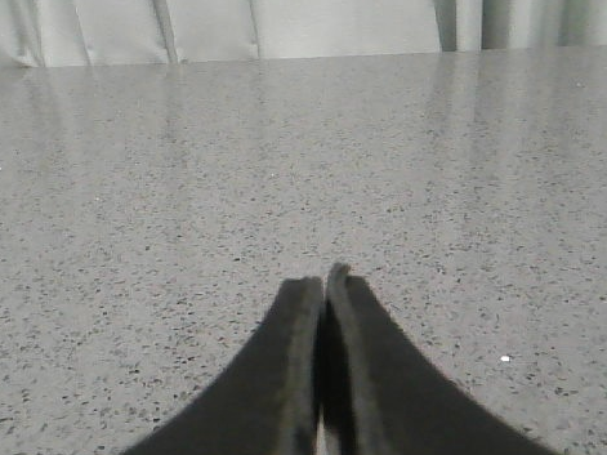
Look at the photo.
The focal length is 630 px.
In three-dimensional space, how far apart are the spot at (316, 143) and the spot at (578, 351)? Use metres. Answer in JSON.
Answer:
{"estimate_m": 0.245}
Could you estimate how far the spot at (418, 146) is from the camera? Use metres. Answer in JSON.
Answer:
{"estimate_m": 0.420}
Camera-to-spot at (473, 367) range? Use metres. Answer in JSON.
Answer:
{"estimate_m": 0.229}
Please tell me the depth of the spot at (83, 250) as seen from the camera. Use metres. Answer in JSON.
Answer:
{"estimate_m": 0.322}
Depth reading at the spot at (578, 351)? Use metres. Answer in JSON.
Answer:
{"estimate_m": 0.234}
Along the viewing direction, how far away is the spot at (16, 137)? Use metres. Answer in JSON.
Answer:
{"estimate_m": 0.483}
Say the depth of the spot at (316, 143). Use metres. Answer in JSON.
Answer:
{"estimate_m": 0.436}
